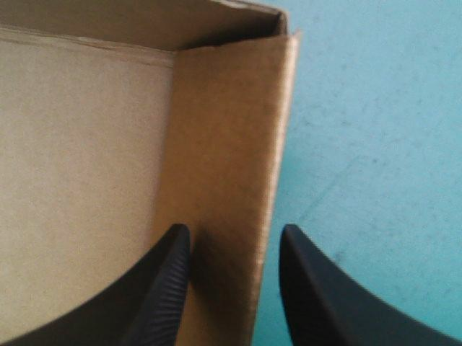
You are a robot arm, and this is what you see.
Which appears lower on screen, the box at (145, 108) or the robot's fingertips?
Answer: The robot's fingertips.
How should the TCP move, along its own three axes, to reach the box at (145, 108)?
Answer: Left 4.5 centimetres, up 3.1 centimetres, forward 7.7 centimetres.
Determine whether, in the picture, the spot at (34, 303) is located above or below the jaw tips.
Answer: Below.
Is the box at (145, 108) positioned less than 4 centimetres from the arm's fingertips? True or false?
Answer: False.
